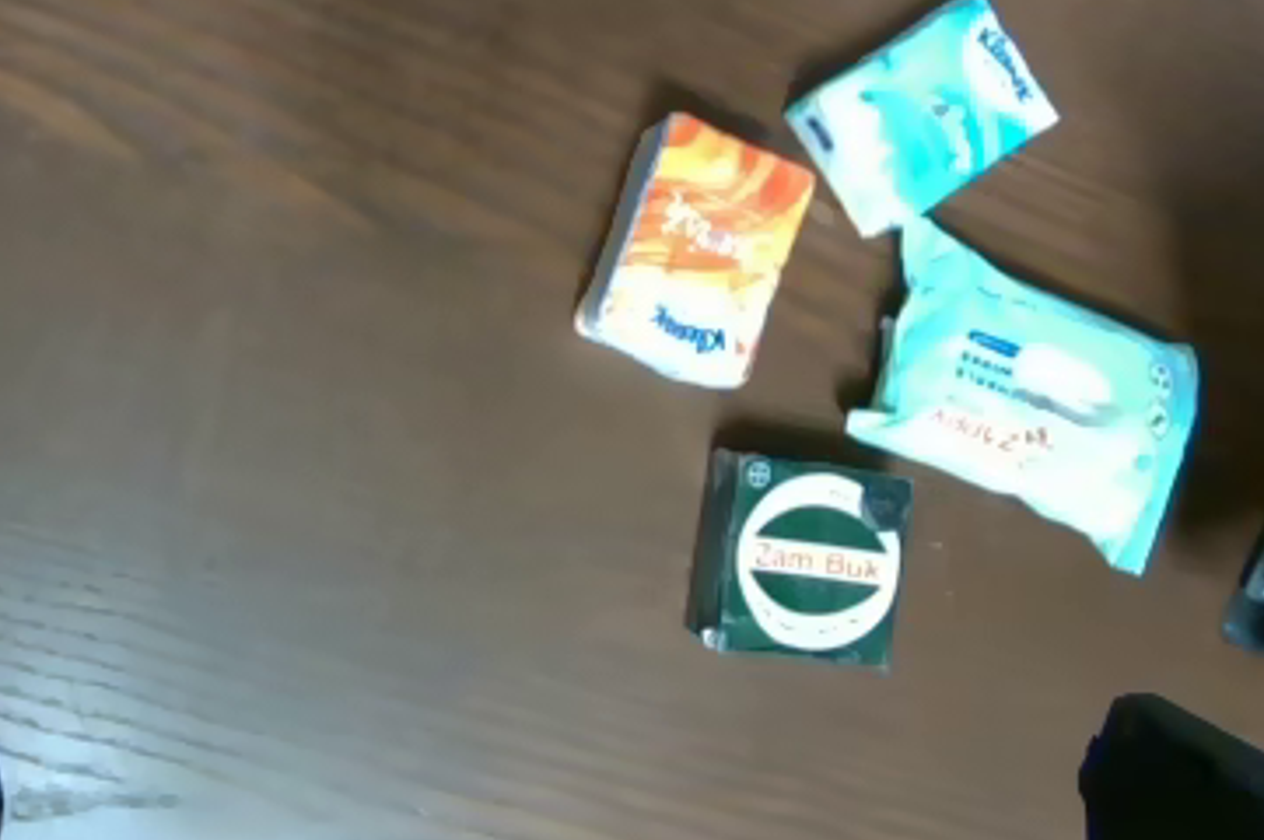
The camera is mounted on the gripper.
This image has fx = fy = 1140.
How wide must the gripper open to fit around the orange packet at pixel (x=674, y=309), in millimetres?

about 55 millimetres

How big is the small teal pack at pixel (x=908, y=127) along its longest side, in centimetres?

about 7.6 centimetres

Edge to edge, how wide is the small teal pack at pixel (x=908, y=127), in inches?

about 2.0 inches

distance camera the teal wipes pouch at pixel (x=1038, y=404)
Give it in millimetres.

about 370 millimetres

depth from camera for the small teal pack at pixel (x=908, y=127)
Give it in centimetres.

about 36.7 centimetres

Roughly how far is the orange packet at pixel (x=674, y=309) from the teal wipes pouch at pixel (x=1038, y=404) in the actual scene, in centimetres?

about 12.7 centimetres

